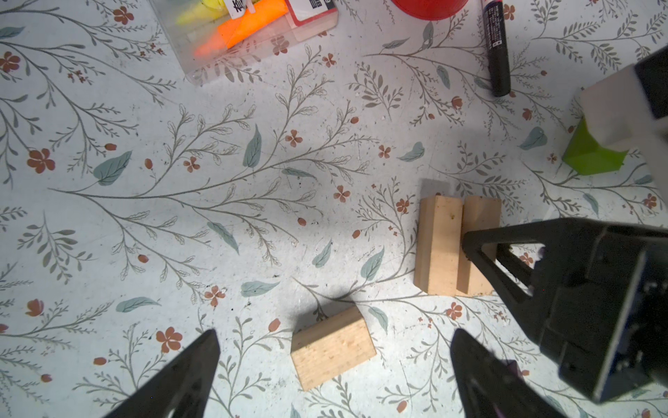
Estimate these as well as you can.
### Tell me: point 82,179 or point 604,239, which is nearer the camera?
Point 604,239.

### does point 256,20 sit closer to the lens than point 538,47 does
Return a boolean.
True

### Report the depth value at point 254,261.
0.200 m.

### So how far away from us is point 444,143 in this picture?
0.227 m.

### If I'm looking through this camera, how far away is point 312,252?
0.207 m.

### Checking: how far is point 312,252 from point 82,179?
0.191 m.

